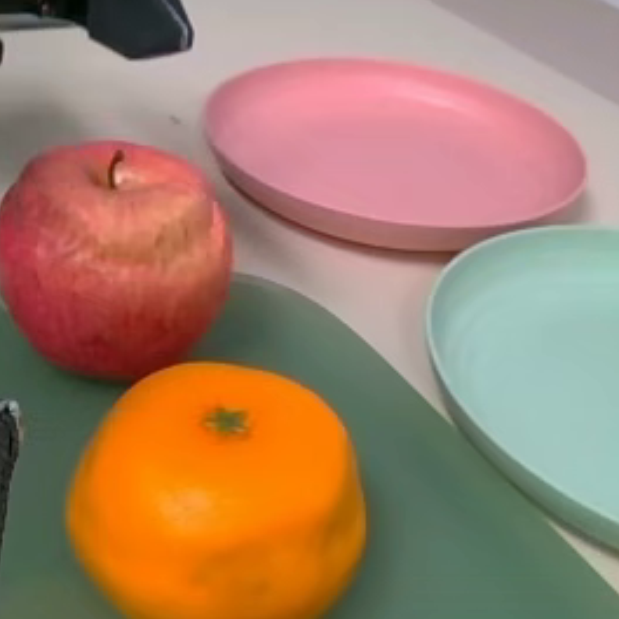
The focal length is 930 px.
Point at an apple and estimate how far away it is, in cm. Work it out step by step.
Position in the image: (109, 235)
Edge pixels: (112, 141), (112, 378)
Size in pixels = 378 - 141 = 237 px
Real size ≈ 7.6 cm
Depth = focal length * real size / size in pixels = 930 * 7.6 / 237 = 29.8 cm
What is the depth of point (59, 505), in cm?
26.7
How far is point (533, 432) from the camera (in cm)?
31.5
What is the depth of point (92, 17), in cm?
31.5
